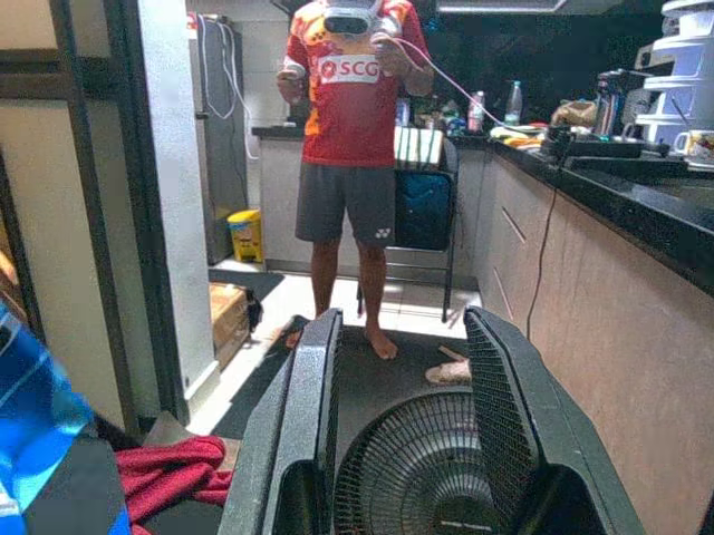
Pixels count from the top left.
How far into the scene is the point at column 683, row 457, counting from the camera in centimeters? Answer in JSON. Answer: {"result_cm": 48.7}
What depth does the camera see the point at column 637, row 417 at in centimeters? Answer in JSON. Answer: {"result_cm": 58.8}
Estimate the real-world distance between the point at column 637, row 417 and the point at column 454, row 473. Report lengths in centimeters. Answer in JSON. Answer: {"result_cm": 25.3}
